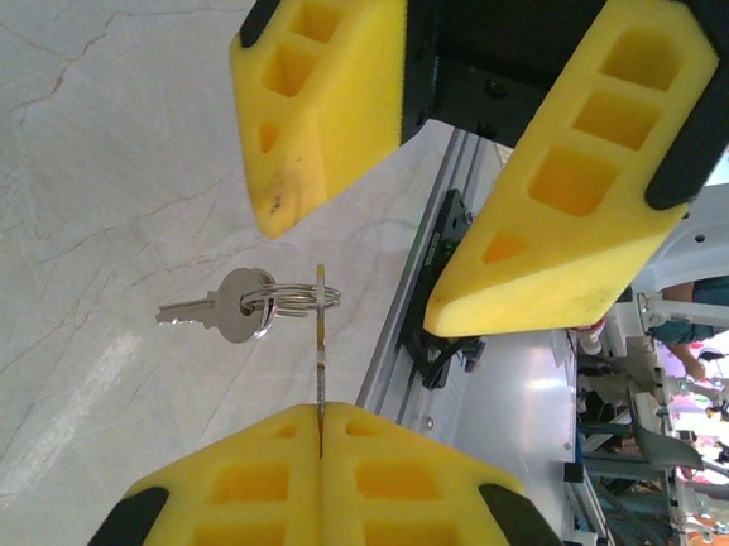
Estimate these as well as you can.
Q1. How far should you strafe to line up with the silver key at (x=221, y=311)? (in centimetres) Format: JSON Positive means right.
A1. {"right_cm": -2.2}

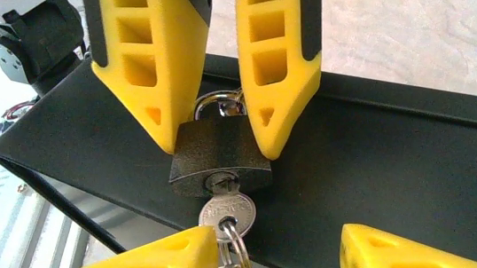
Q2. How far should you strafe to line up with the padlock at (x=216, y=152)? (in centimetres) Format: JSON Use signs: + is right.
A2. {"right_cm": -1.9}

